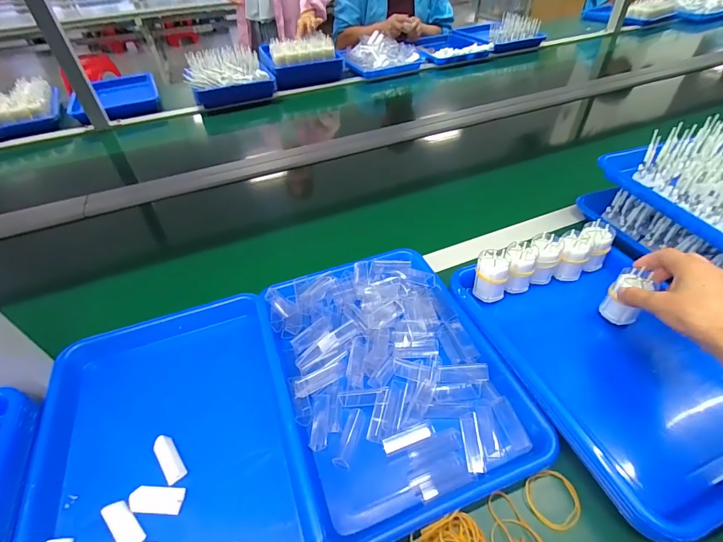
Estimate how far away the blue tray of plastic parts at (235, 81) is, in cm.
121.8
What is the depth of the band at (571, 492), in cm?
34.6
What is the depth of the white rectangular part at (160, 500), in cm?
34.7
